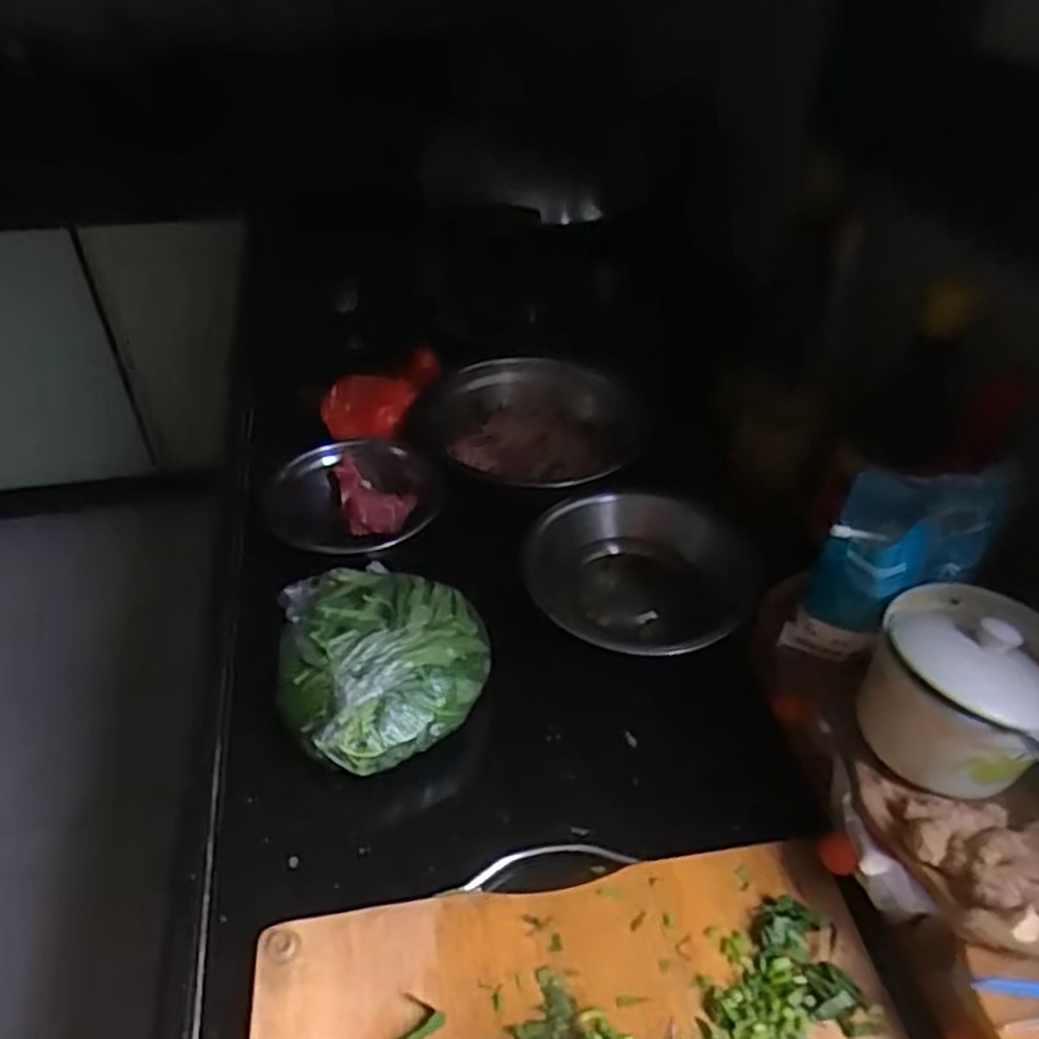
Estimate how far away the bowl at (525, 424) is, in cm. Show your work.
Edges: (407, 423), (645, 423)
Actual size ≈ 22.9 cm
Size in pixels = 645 − 407 = 238 px
Focal length ≈ 780 px
Depth = focal length × actual size ÷ size in pixels = 780 × 22.9 ÷ 238 = 75.1 cm
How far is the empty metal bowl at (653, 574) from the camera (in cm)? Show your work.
Edges: (521, 574), (759, 574)
Actual size ≈ 19.1 cm
Size in pixels = 759 − 521 = 238 px
Depth = focal length × actual size ÷ size in pixels = 780 × 19.1 ÷ 238 = 62.6 cm
